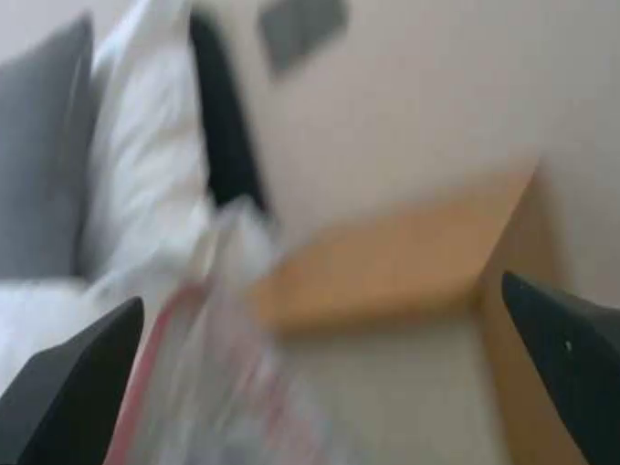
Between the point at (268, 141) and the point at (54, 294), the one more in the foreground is the point at (54, 294).
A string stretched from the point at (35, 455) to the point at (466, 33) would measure 26.4 inches.
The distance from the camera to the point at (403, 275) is 17.4 inches.
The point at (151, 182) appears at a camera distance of 29.7 inches.
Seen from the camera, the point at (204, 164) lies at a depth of 32.2 inches.
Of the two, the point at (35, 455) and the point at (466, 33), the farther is the point at (466, 33).
